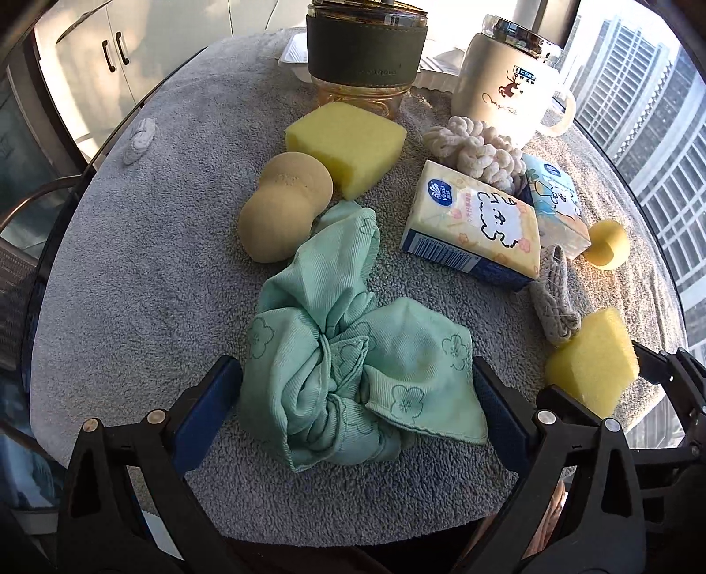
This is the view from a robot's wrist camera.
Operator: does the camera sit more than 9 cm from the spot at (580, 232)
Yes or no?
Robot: yes
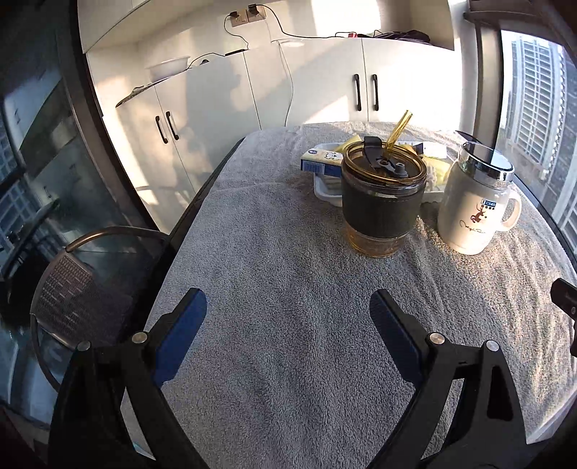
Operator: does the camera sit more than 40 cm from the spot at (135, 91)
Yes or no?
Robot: yes
